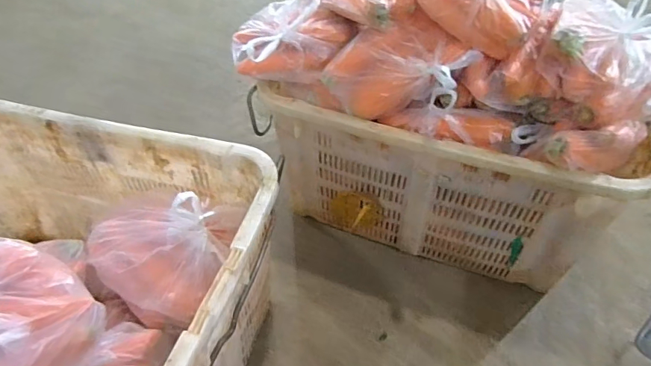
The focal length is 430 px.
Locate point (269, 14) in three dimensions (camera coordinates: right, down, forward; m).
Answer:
(-0.095, -0.284, 0.733)

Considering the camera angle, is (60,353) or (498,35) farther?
(498,35)

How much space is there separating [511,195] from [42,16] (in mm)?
1910

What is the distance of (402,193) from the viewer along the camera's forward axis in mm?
788

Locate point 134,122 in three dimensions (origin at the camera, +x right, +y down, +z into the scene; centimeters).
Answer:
(-63.2, -20.1, 143.2)

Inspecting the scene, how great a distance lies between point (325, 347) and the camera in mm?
803

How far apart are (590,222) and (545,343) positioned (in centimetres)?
26.4

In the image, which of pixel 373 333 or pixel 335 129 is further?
pixel 373 333

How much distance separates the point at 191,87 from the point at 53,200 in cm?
64.6

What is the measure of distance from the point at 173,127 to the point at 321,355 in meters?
0.919

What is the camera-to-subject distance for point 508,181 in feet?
2.239

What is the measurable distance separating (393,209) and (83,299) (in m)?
0.524

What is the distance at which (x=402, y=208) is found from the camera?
31.87 inches

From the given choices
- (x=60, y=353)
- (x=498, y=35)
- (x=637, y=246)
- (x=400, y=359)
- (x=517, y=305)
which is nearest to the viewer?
(x=60, y=353)

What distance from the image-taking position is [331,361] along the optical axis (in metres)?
0.787

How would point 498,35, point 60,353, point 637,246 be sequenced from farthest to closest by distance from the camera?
1. point 637,246
2. point 498,35
3. point 60,353

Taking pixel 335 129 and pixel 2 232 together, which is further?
pixel 2 232

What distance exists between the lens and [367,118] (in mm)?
713

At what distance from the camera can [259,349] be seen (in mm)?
802

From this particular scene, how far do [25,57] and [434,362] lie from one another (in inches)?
68.72

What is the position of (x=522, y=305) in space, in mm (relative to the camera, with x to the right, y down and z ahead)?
(396, 245, 870)

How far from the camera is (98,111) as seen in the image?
140.9 centimetres

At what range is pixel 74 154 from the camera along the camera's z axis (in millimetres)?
752
